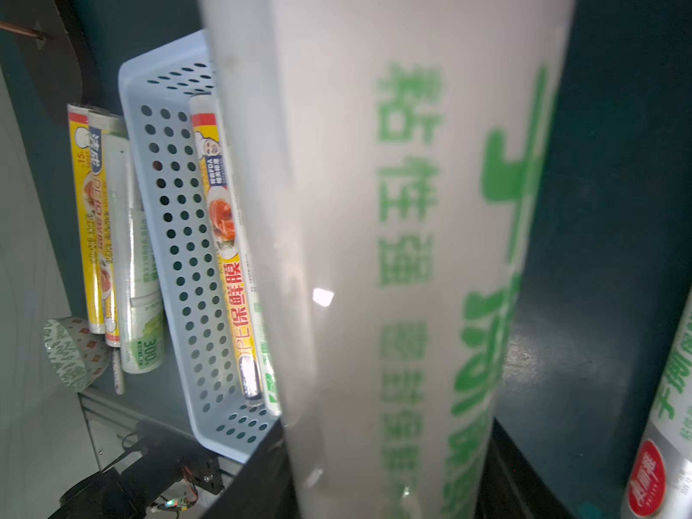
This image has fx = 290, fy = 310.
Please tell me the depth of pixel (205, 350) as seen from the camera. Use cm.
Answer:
32.6 centimetres
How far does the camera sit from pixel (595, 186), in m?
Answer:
0.180 metres
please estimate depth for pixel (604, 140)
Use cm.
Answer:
17.3 centimetres
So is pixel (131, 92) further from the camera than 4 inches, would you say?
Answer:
yes
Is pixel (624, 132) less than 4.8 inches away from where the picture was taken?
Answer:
no
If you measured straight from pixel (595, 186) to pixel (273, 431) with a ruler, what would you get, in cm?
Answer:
23.0 centimetres
